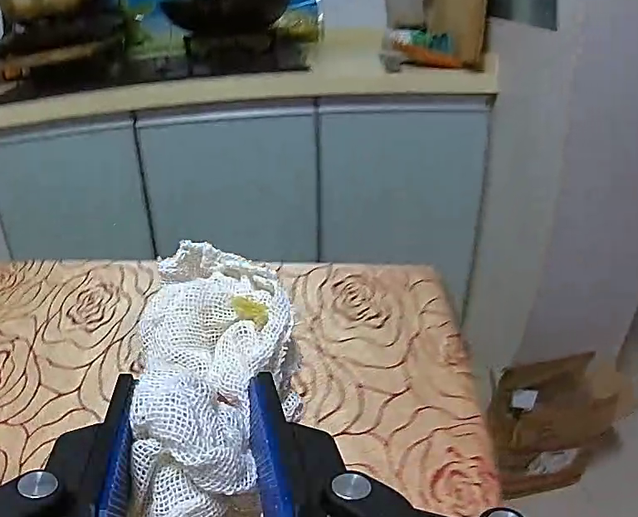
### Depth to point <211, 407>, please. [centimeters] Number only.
12

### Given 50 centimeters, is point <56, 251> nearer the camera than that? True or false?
False

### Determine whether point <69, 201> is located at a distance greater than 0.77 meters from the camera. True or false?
True

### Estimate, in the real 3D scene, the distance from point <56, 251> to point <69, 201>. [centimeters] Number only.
13

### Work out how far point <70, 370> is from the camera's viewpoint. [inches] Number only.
15

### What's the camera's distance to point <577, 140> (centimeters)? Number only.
78

